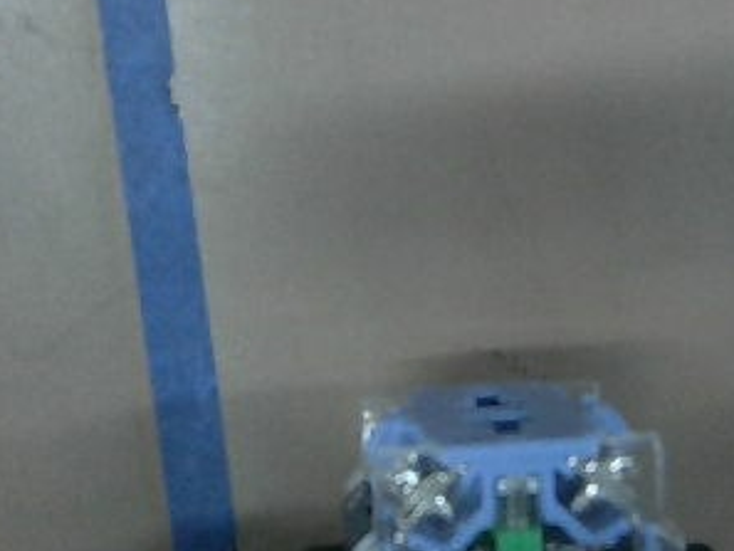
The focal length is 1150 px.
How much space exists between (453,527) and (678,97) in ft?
0.265

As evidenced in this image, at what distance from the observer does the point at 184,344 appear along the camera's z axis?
0.592ft

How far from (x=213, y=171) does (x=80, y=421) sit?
0.044 metres

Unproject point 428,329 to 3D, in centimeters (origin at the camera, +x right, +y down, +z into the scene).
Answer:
(1.0, 0.9, 18.3)

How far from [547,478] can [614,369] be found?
0.050 m

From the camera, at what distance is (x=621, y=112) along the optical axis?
180mm

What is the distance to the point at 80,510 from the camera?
18.4 centimetres

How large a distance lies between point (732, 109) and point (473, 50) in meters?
0.043

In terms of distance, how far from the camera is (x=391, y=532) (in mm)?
142

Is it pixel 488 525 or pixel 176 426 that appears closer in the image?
pixel 488 525

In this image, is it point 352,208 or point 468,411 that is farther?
point 352,208

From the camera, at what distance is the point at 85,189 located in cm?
17.6

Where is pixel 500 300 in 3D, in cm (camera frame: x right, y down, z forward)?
(2.1, 0.4, 18.4)

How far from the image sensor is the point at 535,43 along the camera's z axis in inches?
6.97

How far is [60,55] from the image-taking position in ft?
0.565

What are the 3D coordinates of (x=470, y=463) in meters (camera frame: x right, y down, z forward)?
(0.013, 0.023, 0.141)

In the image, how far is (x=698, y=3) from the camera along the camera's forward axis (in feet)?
0.583

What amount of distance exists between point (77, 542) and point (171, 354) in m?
0.033

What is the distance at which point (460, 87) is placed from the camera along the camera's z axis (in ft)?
0.582

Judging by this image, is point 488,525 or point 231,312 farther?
point 231,312

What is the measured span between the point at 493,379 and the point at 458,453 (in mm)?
46
